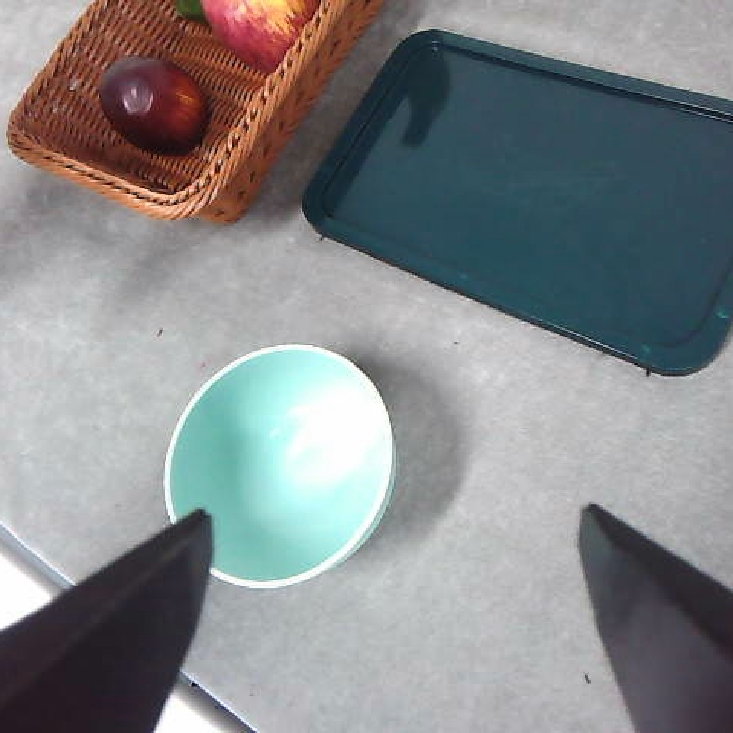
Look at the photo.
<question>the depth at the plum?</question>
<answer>About 452 mm.</answer>
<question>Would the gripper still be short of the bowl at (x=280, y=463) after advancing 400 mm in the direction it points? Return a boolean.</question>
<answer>False</answer>
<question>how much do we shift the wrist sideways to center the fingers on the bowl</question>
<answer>Left: 66 mm.</answer>
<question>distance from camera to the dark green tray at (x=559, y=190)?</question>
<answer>About 403 mm.</answer>
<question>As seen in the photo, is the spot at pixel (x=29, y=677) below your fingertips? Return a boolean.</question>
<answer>True.</answer>
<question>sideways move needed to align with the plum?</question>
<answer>Left: 156 mm.</answer>
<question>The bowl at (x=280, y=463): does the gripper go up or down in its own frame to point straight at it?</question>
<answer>Down.</answer>
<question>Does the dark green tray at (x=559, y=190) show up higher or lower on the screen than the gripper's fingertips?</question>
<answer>Higher.</answer>
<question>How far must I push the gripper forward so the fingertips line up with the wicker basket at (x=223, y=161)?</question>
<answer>About 317 mm.</answer>
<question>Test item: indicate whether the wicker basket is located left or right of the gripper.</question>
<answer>Left.</answer>
